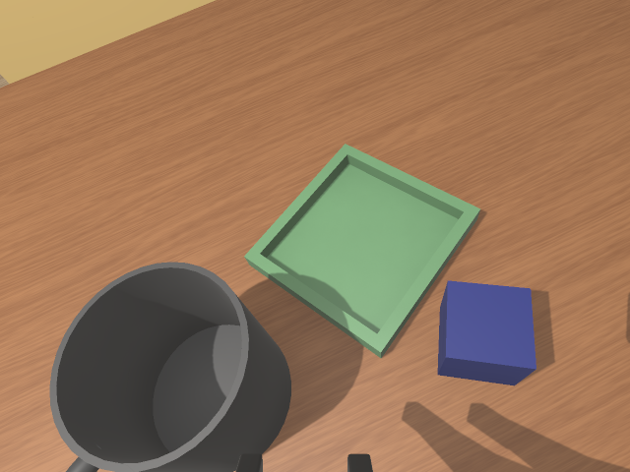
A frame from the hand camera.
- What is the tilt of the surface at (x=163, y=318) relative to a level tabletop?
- 90 degrees
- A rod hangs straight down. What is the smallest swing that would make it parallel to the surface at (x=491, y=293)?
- 90 degrees
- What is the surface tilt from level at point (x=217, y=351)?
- 0 degrees
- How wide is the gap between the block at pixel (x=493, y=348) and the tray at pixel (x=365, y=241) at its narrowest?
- 0.011 m
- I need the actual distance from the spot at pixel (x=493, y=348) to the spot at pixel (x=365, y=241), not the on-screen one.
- 0.111 m
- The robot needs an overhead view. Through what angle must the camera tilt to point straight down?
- 31 degrees
